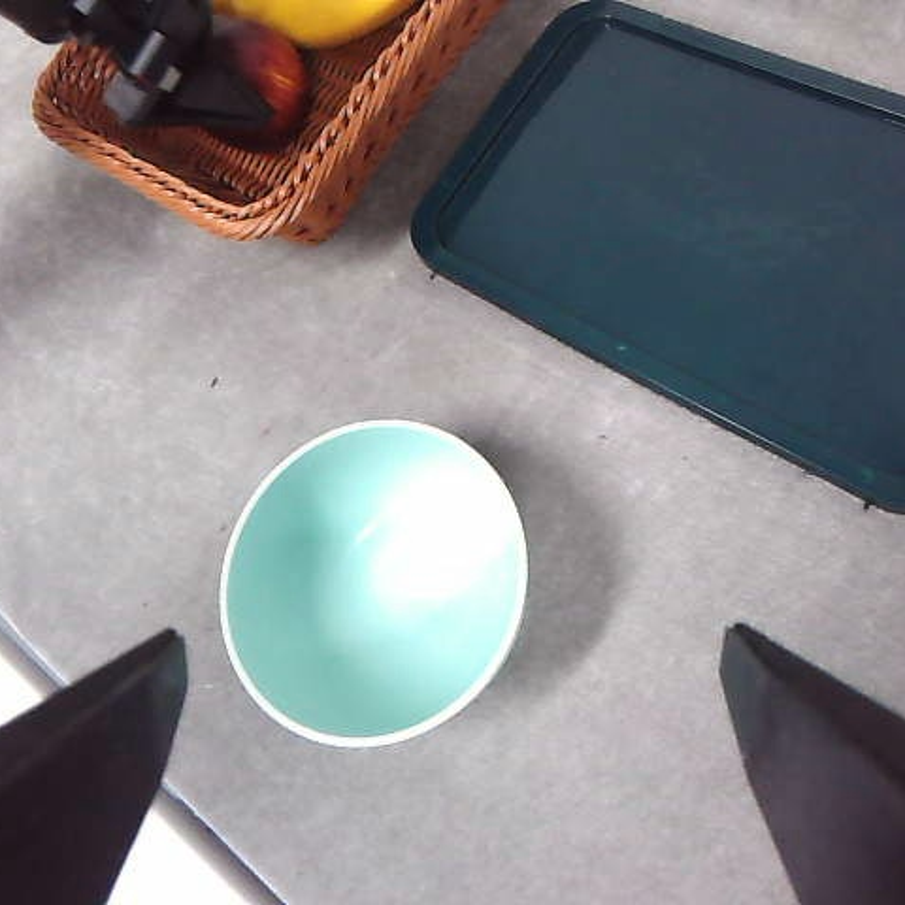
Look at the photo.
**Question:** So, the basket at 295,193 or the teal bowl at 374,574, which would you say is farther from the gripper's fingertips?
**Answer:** The basket

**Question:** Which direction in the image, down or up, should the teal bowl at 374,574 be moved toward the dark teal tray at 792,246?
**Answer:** Up

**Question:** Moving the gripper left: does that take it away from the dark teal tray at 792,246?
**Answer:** Yes

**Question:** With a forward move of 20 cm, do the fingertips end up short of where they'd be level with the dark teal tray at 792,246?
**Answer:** Yes

